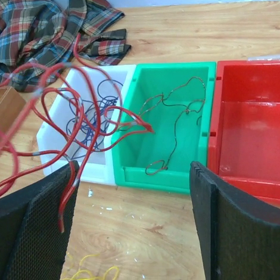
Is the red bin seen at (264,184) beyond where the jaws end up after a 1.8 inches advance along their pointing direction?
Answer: Yes.
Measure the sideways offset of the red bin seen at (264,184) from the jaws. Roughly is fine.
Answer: Right: 5 inches.
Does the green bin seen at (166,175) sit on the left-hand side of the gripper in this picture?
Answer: No.
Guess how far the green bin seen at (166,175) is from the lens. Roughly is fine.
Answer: 13 inches.
